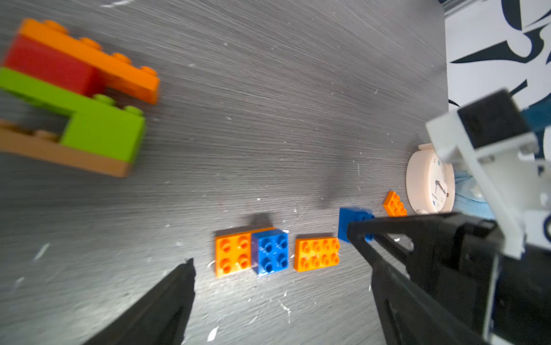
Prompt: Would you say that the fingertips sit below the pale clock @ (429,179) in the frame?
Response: Yes.

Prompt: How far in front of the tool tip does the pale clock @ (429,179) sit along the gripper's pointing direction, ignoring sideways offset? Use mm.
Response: 236 millimeters.

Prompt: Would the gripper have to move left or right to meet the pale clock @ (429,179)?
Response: Easy: right.

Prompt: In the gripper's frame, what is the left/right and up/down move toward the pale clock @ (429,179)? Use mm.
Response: The gripper should go 271 millimeters to the right and 88 millimeters down.

